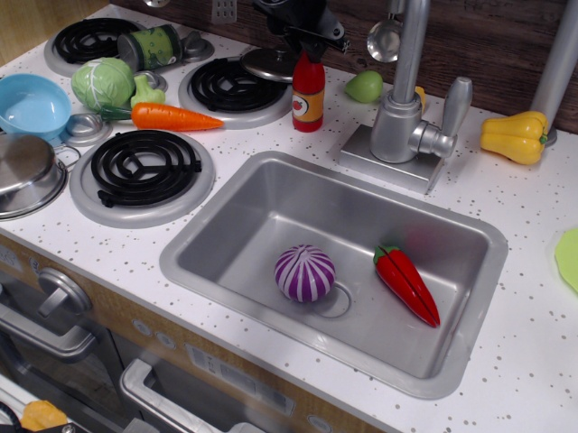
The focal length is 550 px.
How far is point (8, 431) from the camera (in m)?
0.261
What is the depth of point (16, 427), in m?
0.263
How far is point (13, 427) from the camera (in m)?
0.263
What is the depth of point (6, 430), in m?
0.262
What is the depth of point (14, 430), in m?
0.262
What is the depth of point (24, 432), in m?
0.261
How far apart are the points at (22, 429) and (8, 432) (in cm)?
0.6
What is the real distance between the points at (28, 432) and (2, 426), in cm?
1.4
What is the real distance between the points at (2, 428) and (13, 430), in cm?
0.6
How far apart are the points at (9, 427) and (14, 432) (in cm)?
0.4
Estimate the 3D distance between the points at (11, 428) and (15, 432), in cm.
0.3
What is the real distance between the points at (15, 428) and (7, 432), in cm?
0.4
